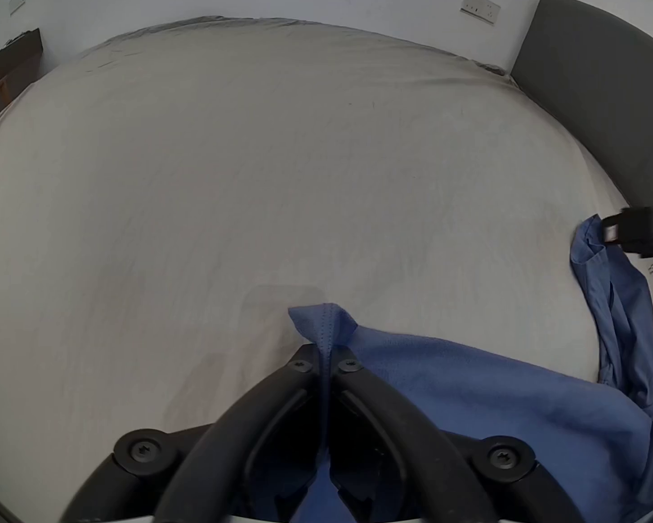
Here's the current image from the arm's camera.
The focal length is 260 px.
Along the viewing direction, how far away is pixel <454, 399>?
4.8in
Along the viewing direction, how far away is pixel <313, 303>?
5.8in
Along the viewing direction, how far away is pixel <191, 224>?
6.4in
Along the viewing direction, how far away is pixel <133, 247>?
5.8in
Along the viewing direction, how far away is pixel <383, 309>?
6.0in
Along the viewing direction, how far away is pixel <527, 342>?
5.9in
